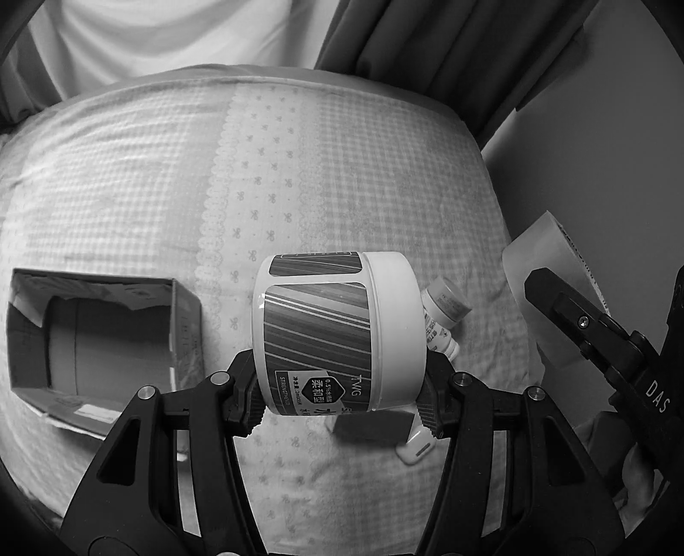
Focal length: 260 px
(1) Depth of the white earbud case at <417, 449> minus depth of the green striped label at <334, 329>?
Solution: 204 mm
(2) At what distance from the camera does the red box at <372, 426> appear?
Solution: 266 mm
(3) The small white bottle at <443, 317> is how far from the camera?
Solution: 322 mm
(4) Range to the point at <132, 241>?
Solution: 291 mm
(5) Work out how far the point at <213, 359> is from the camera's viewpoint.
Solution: 283 mm
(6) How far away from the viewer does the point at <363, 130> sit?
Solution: 468 mm
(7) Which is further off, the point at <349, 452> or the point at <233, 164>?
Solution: The point at <233, 164>
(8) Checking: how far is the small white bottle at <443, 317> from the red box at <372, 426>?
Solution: 165 mm
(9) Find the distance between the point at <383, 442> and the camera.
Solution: 289 mm
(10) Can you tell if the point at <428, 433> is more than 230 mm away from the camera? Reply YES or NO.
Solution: YES
